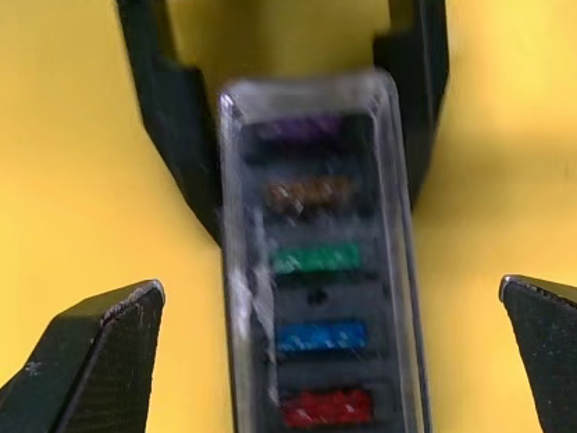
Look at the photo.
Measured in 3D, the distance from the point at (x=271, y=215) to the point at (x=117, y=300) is 0.048 m.
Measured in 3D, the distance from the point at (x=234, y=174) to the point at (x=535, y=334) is 0.071 m.
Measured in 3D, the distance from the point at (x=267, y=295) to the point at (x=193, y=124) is 0.048 m.
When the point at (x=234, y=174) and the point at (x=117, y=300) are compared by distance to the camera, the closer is the point at (x=117, y=300).
